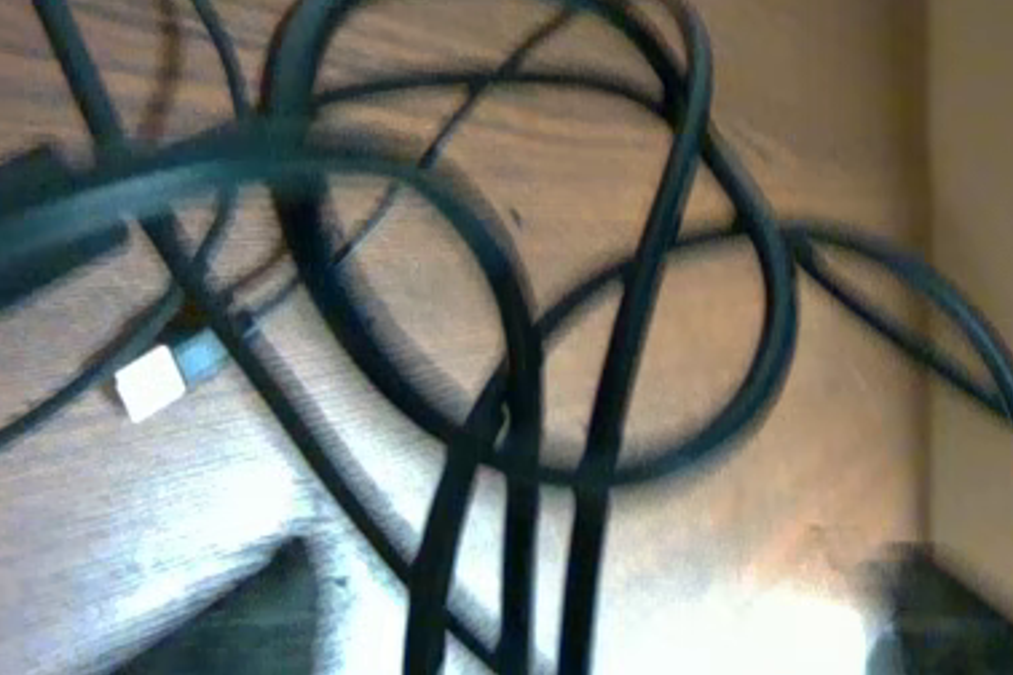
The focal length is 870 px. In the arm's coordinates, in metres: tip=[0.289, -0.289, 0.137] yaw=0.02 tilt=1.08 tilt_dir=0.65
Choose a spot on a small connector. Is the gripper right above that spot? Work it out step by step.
Small connector: pixel (186, 357)
Going straight down, the gripper lands at: (11, 467)
Error right in the image ≈ 0.035 m
Error up in the image ≈ 0.022 m
Image right, in the arm's axes = (cos(yaw), sin(yaw)) = (cos(0.02), sin(0.02)) = (1.000, 0.020)
Image up, in the arm's axes = (-sin(yaw), cos(yaw)) = (-0.020, 1.000)
Move = error right × image right + error up × image up = 0.035 × (1.000, 0.020) + 0.022 × (-0.020, 1.000) = (0.035, 0.023) m
New position = tip + move = (0.289, -0.289) + (0.035, 0.023) = (0.324, -0.266) m
Distance to move = √(0.035² + 0.023²) = 0.042 m
Lined up (within 0.02 m)? 0.042 ≥ 0.02, so no
